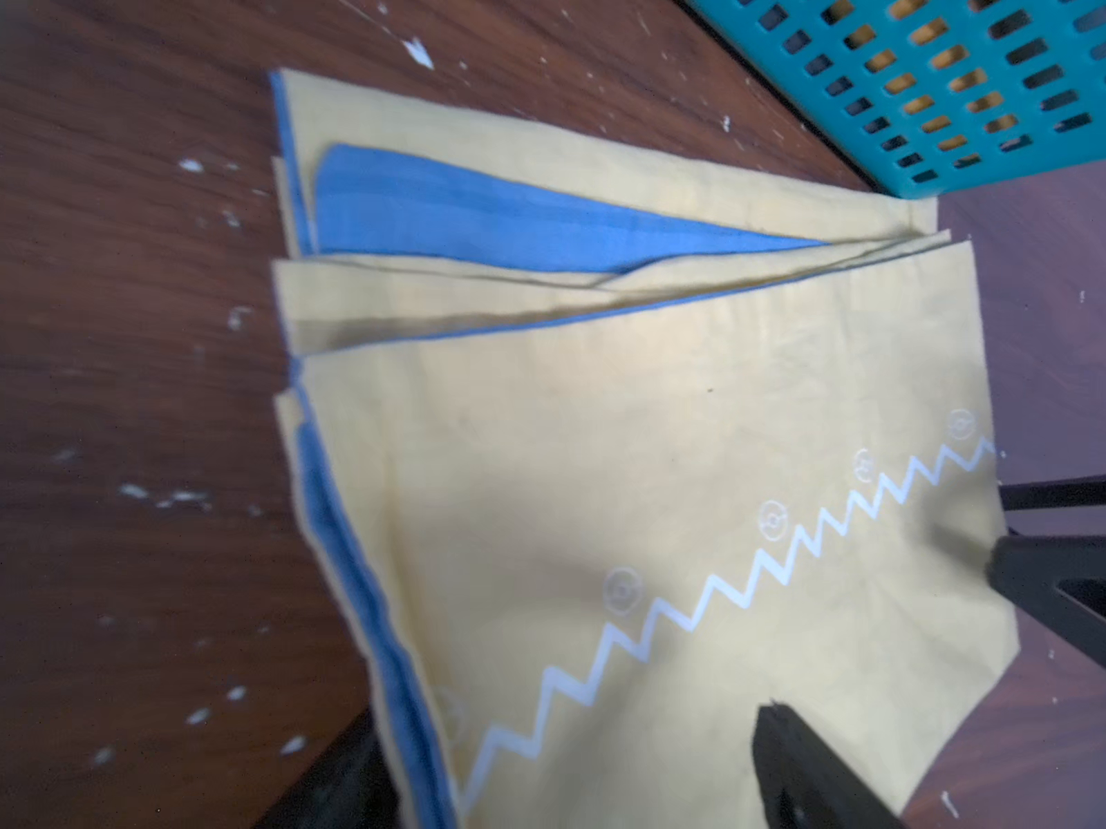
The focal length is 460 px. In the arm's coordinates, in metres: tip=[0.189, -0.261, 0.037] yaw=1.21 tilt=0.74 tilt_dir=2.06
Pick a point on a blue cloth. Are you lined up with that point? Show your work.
Blue cloth: at (398, 205)
Where the gripper would land if it went straight down: (558, 672)
Gap right in the picture ≈ -0.034 m
Gap up in the picture ≈ 0.094 m
Picture right, in the arm's axes = (cos(yaw), sin(yaw)) = (cos(1.21), sin(1.21)) = (0.353, 0.936)
Picture up, in the arm's axes = (-sin(yaw), cos(yaw)) = (-0.936, 0.353)
Move = gap right · picture right + gap up · picture up = -0.034 · (0.353, 0.936) + 0.094 · (-0.936, 0.353) = (-0.100, 0.001) m
New position = tip + move = (0.189, -0.261) + (-0.100, 0.001) = (0.089, -0.260) m
Length of the move = √((-0.100)² + 0.001²) = 0.100 m
Lined up (within 0.02 m)? 0.100 ≥ 0.02, so no
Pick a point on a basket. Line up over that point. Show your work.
Basket: at (956, 93)
Where the gripper would land if it went straight down: (558, 672)
Gap right in the picture ≈ 0.126 m
Gap up in the picture ≈ 0.153 m
Picture right, in the arm's axes = (cos(yaw), sin(yaw)) = (cos(1.21), sin(1.21)) = (0.353, 0.936)
Picture up, in the arm's axes = (-sin(yaw), cos(yaw)) = (-0.936, 0.353)
Move = gap right · picture right + gap up · picture up = 0.126 · (0.353, 0.936) + 0.153 · (-0.936, 0.353) = (-0.099, 0.172) m
New position = tip + move = (0.189, -0.261) + (-0.099, 0.172) = (0.090, -0.089) m
Length of the move = √((-0.099)² + 0.172²) = 0.198 m
Lined up to begin with (within 0.02 m)? 0.198 ≥ 0.02, so no
